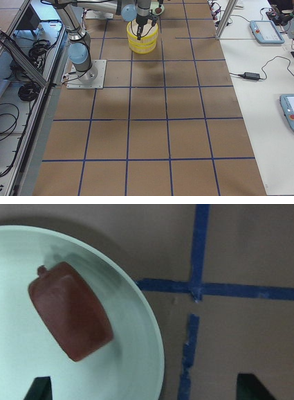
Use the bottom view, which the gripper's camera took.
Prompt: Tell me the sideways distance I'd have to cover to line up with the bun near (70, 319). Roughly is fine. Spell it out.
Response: left: four centimetres

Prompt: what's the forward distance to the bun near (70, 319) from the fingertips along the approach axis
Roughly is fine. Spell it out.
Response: five centimetres

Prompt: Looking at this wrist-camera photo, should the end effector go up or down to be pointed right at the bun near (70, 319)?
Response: up

